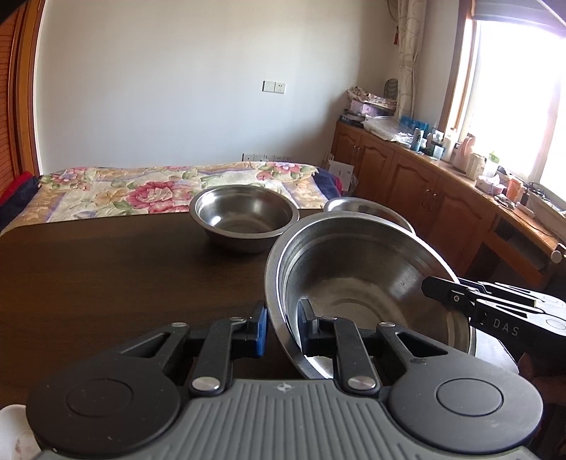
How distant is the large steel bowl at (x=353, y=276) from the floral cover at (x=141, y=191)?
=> 0.983 m.
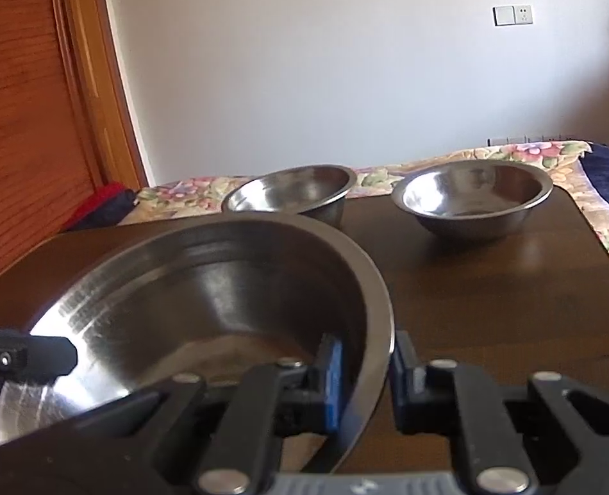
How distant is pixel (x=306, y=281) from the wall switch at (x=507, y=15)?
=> 1.966 m.
